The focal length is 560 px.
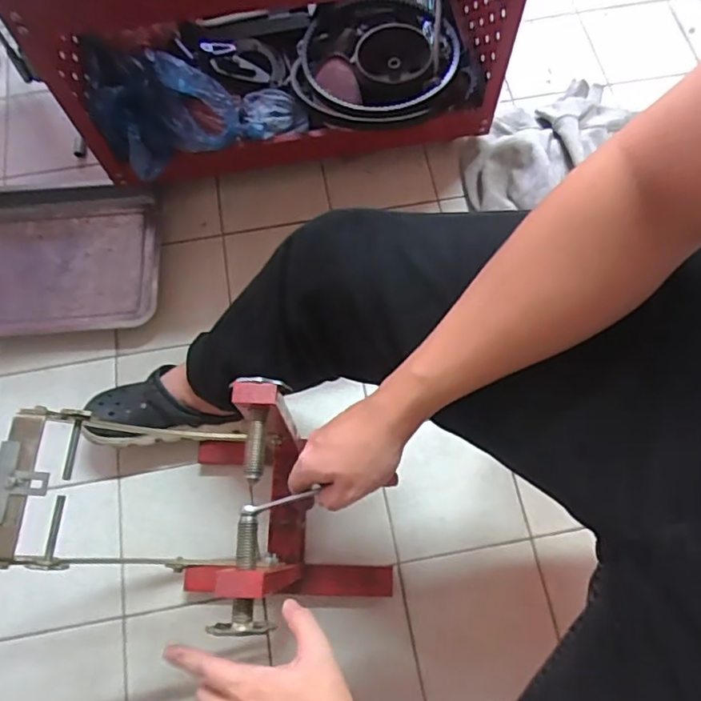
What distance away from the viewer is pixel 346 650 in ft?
2.511

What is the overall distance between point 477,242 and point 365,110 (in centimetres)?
54.8

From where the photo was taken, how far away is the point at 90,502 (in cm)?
81.0

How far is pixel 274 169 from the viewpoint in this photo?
0.976 m

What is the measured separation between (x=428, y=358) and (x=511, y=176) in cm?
69.9

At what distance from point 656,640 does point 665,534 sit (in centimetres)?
6.3

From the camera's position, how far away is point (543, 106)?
3.410ft

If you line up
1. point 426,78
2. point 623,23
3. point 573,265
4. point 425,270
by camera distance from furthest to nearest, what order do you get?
point 623,23
point 426,78
point 425,270
point 573,265

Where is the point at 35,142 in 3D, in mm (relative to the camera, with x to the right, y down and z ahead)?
(-573, -378, 1011)

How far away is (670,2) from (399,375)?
120.5 centimetres

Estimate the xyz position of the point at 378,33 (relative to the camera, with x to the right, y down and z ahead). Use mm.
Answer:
(46, -527, 923)

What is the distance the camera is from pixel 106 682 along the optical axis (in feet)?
2.454

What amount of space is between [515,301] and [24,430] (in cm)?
43.5

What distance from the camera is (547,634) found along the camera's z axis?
30.30 inches

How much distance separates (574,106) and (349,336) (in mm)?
797

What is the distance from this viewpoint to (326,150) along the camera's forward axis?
938 mm

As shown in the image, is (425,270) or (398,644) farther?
(398,644)

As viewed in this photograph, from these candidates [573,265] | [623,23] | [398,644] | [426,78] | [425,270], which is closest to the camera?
[573,265]

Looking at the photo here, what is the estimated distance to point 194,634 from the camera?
787 millimetres

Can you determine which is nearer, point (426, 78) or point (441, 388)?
point (441, 388)

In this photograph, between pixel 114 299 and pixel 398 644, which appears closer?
pixel 398 644

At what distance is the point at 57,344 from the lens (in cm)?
88.1

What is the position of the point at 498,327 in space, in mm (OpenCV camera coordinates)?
(96, -15, 360)
